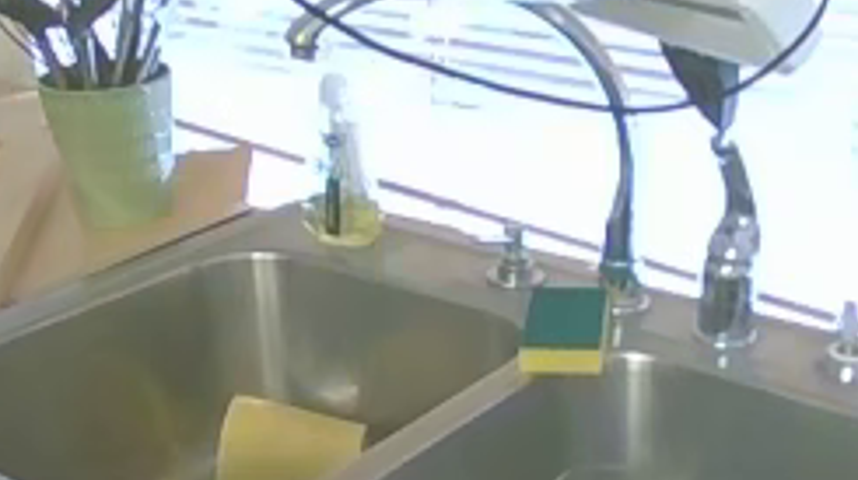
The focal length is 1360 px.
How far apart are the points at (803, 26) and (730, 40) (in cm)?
4.9
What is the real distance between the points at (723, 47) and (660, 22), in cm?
5.2
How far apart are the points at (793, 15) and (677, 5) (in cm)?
8.3
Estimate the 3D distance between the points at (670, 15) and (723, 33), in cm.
4.3
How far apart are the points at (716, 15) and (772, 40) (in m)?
0.048
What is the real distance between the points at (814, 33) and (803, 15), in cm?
1.7
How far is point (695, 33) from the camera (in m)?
0.882
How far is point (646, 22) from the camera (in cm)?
91.2
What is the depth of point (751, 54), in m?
0.858
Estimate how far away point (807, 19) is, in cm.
83.7
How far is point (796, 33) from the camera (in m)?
0.834
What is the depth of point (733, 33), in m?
0.852
